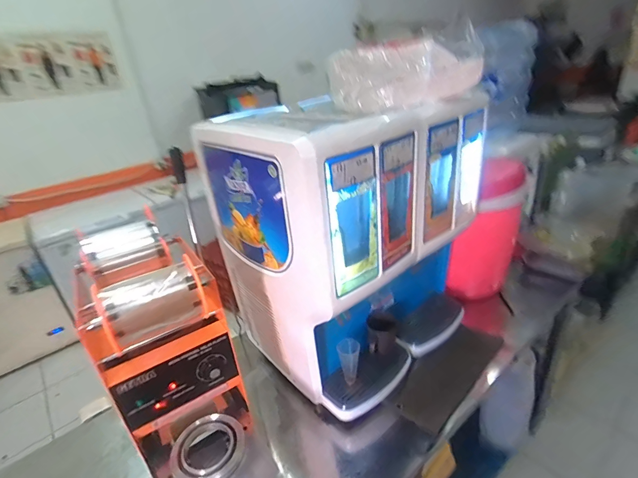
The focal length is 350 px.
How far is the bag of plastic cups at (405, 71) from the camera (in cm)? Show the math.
Edges: (329, 87), (483, 51)
Actual span ≈ 32.4 cm
Span in pixels = sqrt((483 - 329)^2 + (87 - 51)^2) = 158 px
Distance = focal length * actual span / span in pixels = 350 * 32.4 / 158 = 71.8 cm
